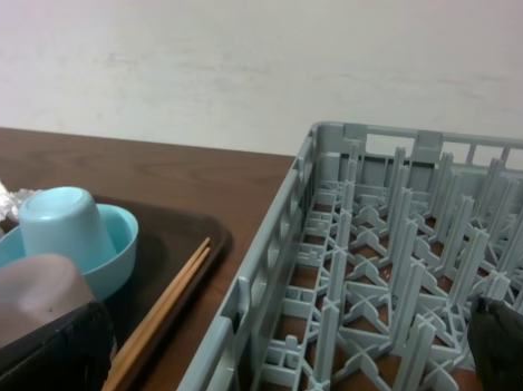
Test item: indicate whether the chopsticks is located left or right of the gripper.
Answer: left
What's the straight-line gap from fingertip to the upturned pale-blue cup seen at (61, 223)?
Answer: approximately 26.0 cm
How far does the whitish cup seen at (25, 295) sit from the gripper fingertips?
Answer: approximately 19.3 cm
How far would my fingertips travel in a straight line to get to the dishwasher rack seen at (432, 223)?
Answer: approximately 39.7 cm
Along the approach direction, how far is the chopsticks past the fingertips?
Answer: approximately 17.0 cm
